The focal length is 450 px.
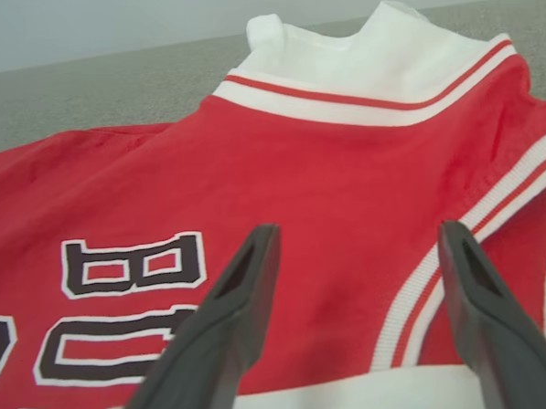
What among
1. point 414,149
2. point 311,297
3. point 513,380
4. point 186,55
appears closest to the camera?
point 513,380

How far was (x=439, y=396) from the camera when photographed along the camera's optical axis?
103 mm

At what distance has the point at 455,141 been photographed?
156 mm

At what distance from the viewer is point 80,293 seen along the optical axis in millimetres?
182

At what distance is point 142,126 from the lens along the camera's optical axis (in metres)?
0.25

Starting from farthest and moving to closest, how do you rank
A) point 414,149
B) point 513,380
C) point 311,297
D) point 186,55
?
point 186,55
point 414,149
point 311,297
point 513,380

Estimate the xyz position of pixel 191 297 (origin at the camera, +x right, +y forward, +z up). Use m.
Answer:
(-0.027, 0.161, -0.032)

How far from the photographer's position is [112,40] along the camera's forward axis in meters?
0.60

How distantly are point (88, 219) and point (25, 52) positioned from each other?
1.824 ft

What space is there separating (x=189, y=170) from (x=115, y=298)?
60 mm

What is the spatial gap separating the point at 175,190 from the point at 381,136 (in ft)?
0.29

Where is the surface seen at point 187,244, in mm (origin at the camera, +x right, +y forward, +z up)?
(-31, 178, -15)

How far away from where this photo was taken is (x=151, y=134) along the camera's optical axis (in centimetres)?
24.2

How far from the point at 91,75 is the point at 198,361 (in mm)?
332

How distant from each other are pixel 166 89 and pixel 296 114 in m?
0.13

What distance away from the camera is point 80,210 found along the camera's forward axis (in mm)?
210

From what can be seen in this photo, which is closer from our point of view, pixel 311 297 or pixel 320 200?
pixel 311 297

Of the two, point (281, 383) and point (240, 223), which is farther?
point (240, 223)

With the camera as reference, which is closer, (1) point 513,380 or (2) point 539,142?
(1) point 513,380

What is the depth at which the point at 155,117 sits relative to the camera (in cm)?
27.3

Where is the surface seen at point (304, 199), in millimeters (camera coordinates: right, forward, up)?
(12, 173, 2)

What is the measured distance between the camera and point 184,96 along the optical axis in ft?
0.93
